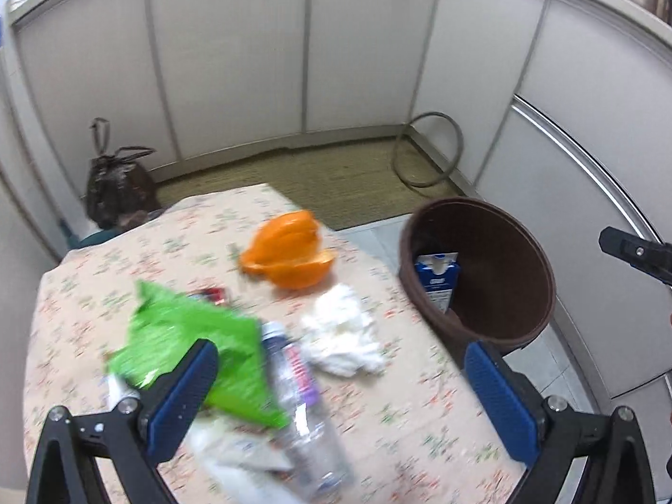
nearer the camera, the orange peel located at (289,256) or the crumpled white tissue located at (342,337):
crumpled white tissue
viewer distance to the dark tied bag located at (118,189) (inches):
21.8
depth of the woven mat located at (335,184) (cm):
86.5
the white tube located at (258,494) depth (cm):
18.0
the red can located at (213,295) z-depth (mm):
293
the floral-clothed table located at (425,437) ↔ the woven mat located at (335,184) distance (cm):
74.0
